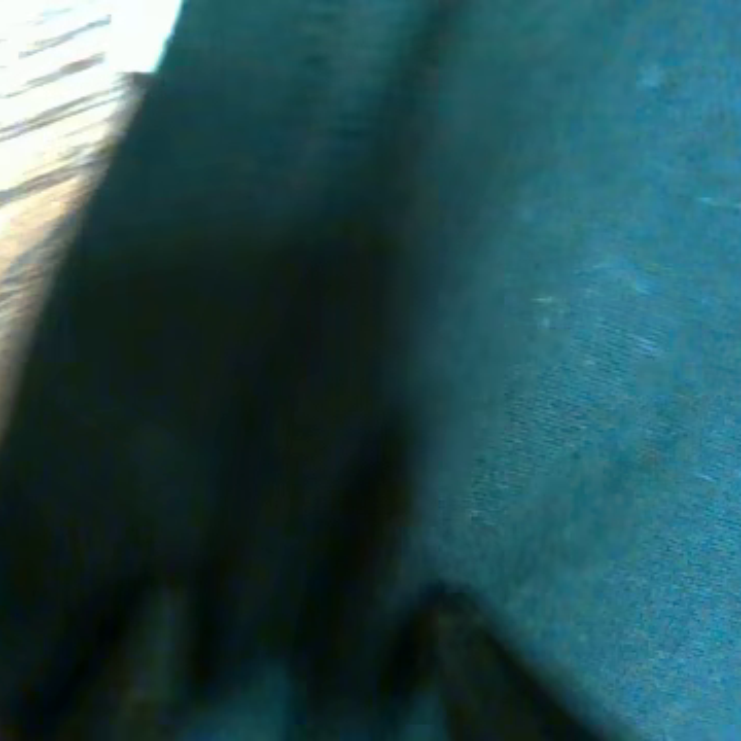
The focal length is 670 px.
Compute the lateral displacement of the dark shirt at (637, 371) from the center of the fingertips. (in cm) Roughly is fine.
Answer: 5 to the right
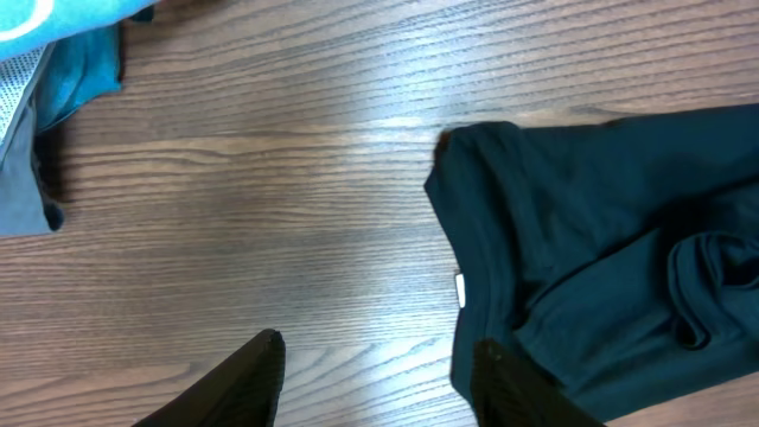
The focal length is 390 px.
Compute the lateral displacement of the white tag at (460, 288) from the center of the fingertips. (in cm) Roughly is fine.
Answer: 6 to the right
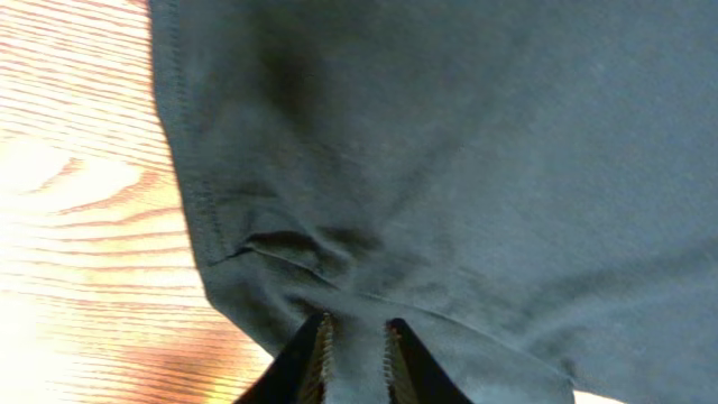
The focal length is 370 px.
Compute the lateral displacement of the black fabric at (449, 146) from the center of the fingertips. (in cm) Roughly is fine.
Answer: 4 to the right
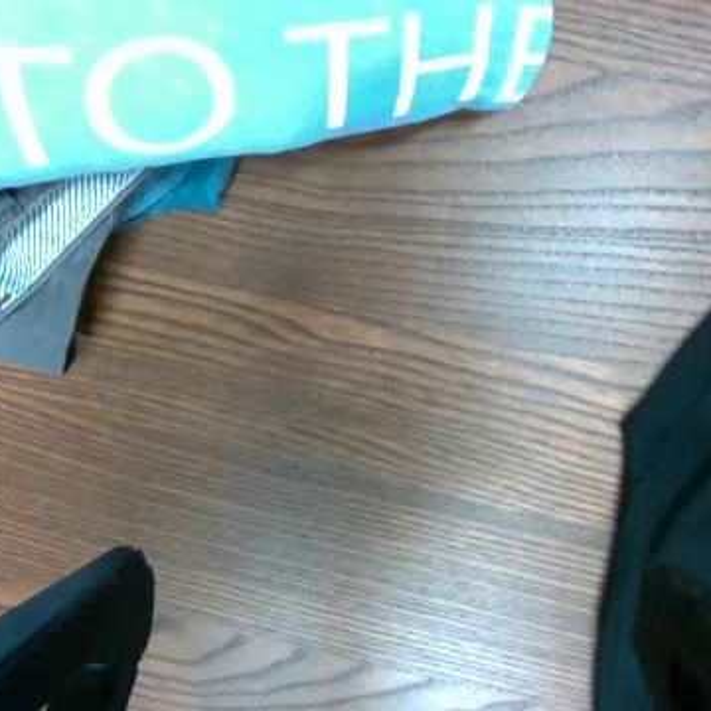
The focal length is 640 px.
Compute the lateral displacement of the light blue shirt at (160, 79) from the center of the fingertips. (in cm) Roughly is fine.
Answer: 6 to the left
